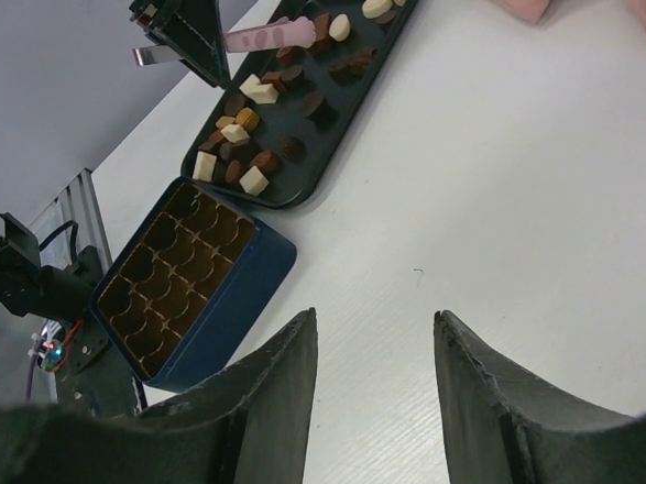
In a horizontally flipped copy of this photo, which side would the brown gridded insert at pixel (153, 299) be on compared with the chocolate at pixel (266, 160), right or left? Right.
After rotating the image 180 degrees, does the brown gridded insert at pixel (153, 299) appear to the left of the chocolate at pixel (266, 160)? No.
